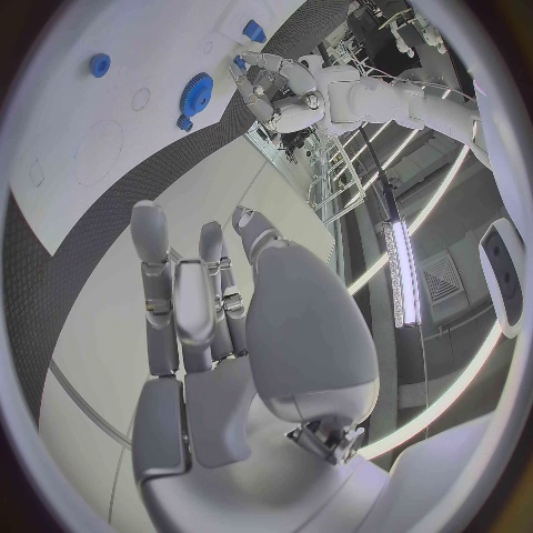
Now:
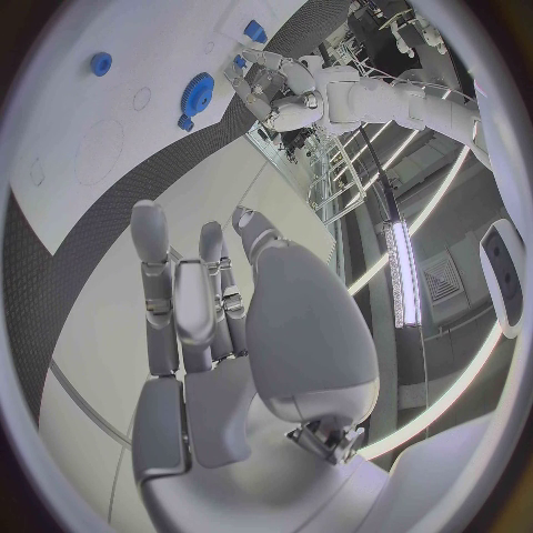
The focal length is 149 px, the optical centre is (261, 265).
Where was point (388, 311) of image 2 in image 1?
[387, 310]
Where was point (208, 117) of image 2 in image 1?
[207, 117]
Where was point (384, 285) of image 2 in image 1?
[384, 285]
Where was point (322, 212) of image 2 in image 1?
[322, 212]
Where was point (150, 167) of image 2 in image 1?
[149, 167]
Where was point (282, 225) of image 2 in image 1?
[282, 225]
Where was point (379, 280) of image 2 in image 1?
[378, 280]
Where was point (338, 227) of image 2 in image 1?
[337, 226]
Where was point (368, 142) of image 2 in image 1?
[367, 142]
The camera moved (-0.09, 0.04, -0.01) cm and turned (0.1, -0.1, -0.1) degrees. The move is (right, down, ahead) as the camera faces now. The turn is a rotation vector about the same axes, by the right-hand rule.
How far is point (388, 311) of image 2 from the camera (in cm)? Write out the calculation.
Match in image 1: (387, 310)
Lens distortion: too large to triangulate
Depth: about 142.0 cm
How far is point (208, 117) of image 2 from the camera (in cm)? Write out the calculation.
Match in image 1: (207, 117)
Lens distortion: too large to triangulate
Depth: about 24.1 cm
